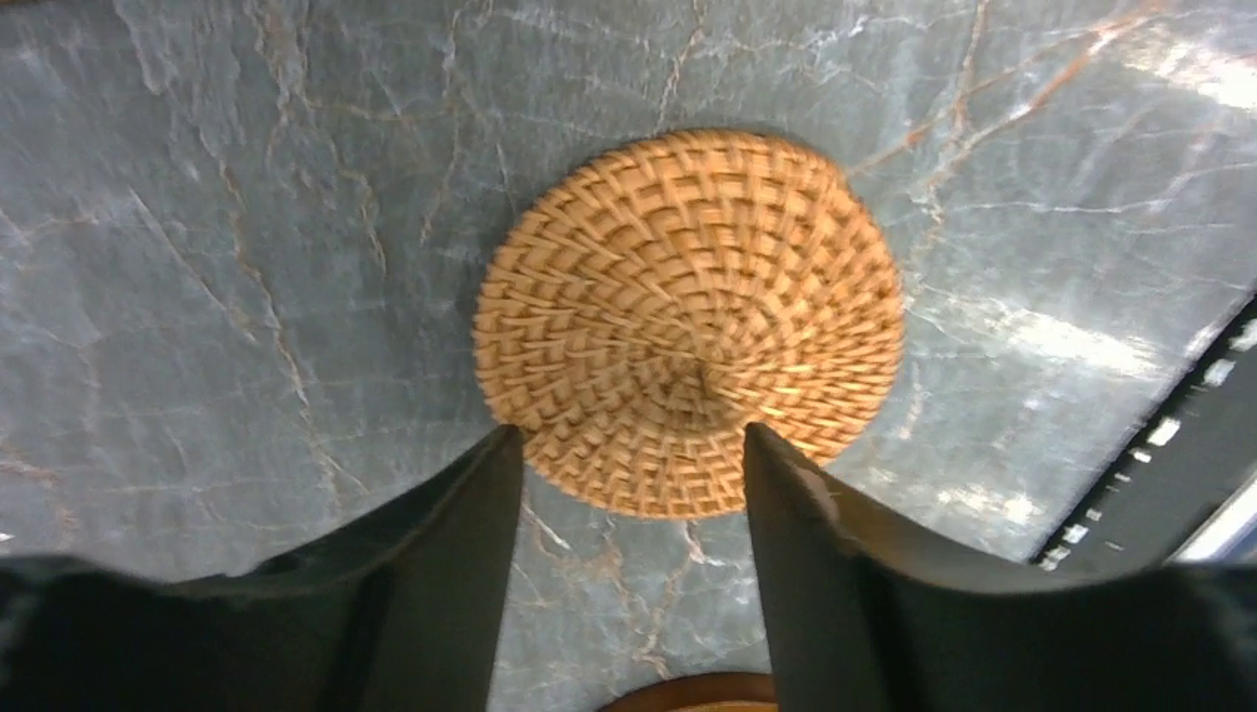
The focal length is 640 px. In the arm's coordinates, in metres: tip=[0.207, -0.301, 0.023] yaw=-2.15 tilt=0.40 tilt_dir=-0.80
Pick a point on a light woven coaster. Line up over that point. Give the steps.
Light woven coaster: at (691, 319)
Spot straight below the gripper: (628, 426)
Offset right in the picture ≈ 0.014 m
Offset up in the picture ≈ 0.028 m
Picture right, in the arm's axes = (cos(yaw), sin(yaw)) = (cos(-2.15), sin(-2.15)) = (-0.547, -0.837)
Picture up, in the arm's axes = (-sin(yaw), cos(yaw)) = (0.837, -0.547)
Move = offset right × picture right + offset up × picture up = 0.014 × (-0.547, -0.837) + 0.028 × (0.837, -0.547) = (0.016, -0.027) m
Target = tip + move = (0.207, -0.301) + (0.016, -0.027) = (0.223, -0.328) m
Length of the move = √(0.016² + (-0.027)²) = 0.031 m
Lined up to begin with (within 0.02 m)? 0.031 ≥ 0.02, so no
